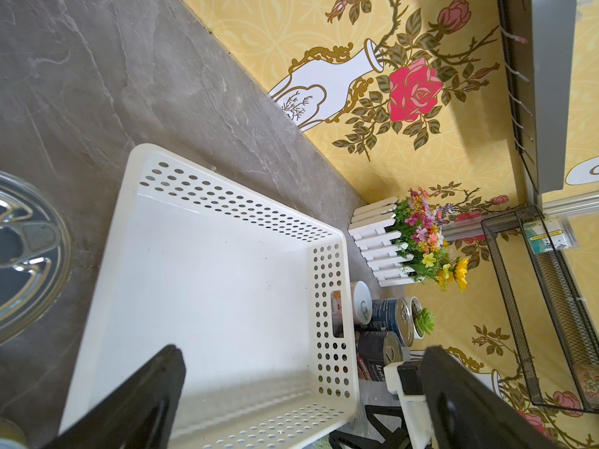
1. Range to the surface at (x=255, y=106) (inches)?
18.5 in.
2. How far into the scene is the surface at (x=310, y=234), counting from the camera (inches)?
17.3 in.
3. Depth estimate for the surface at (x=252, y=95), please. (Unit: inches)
18.5 in.
